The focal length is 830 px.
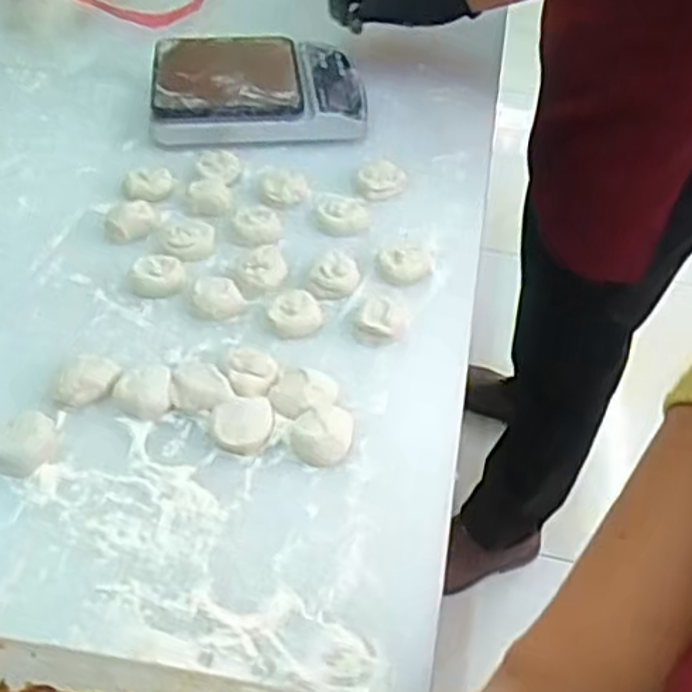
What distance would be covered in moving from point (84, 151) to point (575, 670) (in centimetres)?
68.6

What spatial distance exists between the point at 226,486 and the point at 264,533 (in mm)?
43

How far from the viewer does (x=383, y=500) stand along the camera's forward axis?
21.50 inches

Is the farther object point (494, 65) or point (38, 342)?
point (494, 65)

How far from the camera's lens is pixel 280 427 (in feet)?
1.894

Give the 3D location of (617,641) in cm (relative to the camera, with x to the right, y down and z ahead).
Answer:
(8.9, 9.7, 28.1)

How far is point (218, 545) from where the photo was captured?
516mm

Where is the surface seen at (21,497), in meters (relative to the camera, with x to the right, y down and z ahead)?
(-0.210, 0.099, 0.530)

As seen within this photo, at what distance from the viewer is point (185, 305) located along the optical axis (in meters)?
0.652

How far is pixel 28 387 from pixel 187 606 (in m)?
0.213

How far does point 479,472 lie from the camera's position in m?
1.435

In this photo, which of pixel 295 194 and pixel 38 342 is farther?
pixel 295 194

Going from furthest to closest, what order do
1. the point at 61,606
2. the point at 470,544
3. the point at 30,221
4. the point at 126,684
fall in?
the point at 470,544, the point at 30,221, the point at 61,606, the point at 126,684

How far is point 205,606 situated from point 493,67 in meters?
0.700

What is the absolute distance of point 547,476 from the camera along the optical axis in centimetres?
125.7

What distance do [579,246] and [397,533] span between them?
0.709m

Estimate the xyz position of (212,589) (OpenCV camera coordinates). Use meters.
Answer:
(-0.080, 0.145, 0.496)

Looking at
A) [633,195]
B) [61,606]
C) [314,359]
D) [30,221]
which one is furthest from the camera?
[633,195]

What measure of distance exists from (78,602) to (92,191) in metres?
0.410

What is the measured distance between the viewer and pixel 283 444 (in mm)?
571

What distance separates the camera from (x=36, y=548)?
508mm

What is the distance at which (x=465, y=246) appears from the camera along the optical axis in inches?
28.68

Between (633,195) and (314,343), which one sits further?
(633,195)
